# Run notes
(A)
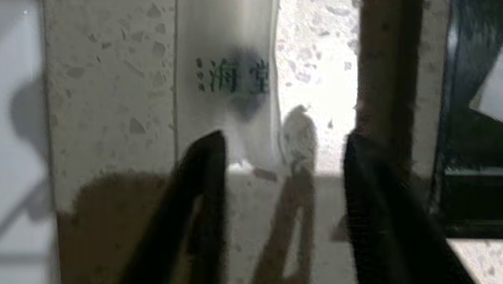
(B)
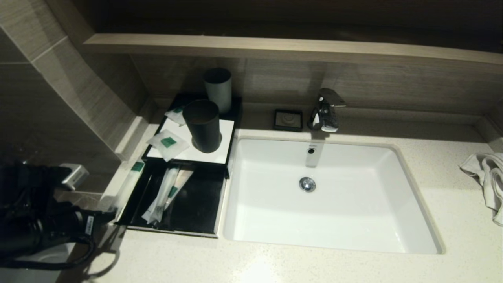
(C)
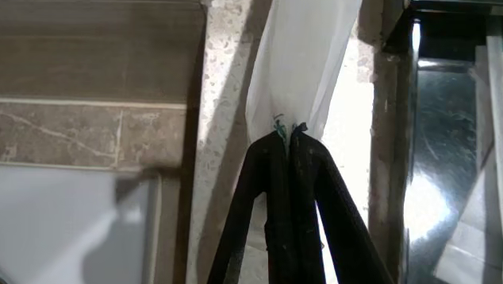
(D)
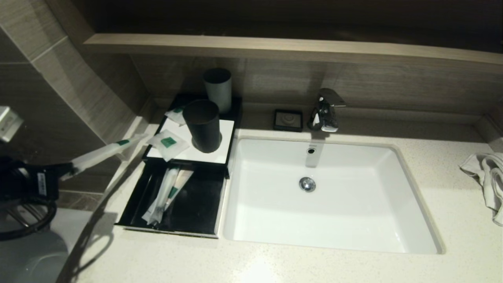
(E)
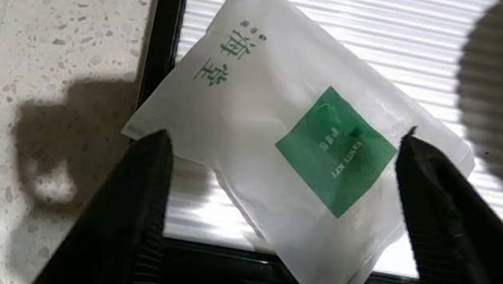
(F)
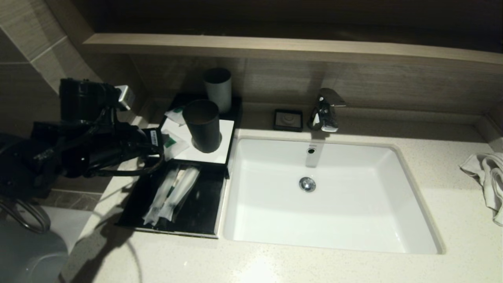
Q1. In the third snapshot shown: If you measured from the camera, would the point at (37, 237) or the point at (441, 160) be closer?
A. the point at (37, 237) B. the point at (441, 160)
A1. B

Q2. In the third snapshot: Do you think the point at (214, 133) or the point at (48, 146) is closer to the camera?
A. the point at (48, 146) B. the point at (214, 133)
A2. B

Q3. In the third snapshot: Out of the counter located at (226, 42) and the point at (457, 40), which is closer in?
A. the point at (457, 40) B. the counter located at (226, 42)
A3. A

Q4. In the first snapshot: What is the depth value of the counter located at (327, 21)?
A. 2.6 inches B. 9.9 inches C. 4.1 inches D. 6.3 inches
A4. D

